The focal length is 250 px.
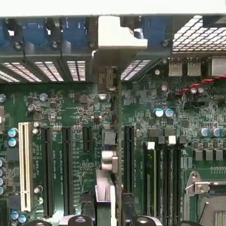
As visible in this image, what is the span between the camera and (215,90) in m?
0.259

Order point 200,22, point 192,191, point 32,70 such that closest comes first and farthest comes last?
point 200,22 < point 32,70 < point 192,191

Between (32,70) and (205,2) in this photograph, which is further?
(32,70)

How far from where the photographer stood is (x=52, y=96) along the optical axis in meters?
0.242

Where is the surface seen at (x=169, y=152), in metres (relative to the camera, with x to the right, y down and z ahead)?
(0.055, 0.039, 0.248)

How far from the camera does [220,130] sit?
0.257 meters

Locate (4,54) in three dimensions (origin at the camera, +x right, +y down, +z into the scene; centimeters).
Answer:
(-6.0, -3.2, 13.4)

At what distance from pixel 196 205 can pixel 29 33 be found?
22.7 centimetres

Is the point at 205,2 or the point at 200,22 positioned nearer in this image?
the point at 205,2

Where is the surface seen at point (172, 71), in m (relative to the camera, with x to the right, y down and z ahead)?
(0.055, -0.038, 0.239)

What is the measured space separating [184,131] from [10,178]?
0.597 feet

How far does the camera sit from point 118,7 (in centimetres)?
9.8

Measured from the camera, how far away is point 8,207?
0.233 metres

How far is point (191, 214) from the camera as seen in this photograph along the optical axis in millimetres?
253

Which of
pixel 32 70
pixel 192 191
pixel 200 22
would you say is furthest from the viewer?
pixel 192 191

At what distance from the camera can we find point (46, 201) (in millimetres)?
236

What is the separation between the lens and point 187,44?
0.643ft

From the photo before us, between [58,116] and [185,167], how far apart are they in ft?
0.454

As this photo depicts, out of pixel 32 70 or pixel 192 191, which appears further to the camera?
pixel 192 191

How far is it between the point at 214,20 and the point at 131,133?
0.460 ft

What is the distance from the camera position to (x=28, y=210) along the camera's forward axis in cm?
22.3

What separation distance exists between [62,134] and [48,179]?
46 millimetres

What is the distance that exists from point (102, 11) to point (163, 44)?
5.5 cm
